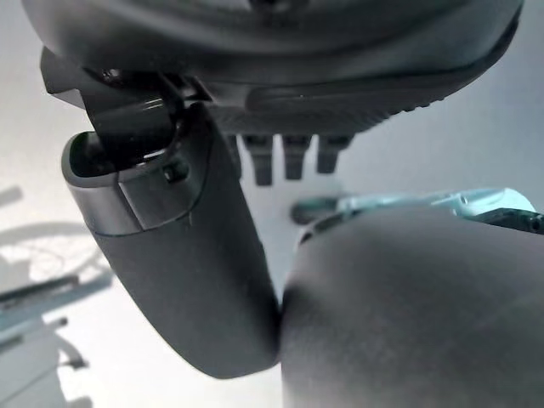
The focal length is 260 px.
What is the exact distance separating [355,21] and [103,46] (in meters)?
0.043

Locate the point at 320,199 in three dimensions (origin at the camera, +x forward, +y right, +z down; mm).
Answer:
(577, 110, -30)

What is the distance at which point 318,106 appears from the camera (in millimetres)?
68

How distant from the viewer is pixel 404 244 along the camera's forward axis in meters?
0.084

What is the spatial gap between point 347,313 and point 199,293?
1.62 inches

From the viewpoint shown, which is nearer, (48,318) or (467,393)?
(467,393)

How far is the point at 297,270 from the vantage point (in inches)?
4.31

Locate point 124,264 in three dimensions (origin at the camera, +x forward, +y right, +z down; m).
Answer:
(0.063, -0.036, 0.013)

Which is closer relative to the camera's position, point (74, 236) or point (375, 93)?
point (375, 93)

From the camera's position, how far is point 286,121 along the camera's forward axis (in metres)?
0.081

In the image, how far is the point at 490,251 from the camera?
0.236 feet

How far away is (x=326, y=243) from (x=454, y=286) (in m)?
0.058

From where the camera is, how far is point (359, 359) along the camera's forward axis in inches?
2.40

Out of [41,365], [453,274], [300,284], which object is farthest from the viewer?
[41,365]

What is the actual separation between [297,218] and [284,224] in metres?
0.032

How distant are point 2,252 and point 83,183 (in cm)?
77.9

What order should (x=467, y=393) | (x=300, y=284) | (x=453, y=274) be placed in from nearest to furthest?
(x=467, y=393), (x=453, y=274), (x=300, y=284)

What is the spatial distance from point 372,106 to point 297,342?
7.3 cm

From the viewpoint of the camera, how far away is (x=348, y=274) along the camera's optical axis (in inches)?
3.32

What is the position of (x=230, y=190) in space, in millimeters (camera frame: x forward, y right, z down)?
(66, -10, -6)

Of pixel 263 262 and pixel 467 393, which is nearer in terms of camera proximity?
pixel 467 393

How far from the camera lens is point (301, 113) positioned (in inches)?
2.90

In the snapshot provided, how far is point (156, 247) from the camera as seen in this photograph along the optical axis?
0.199 ft
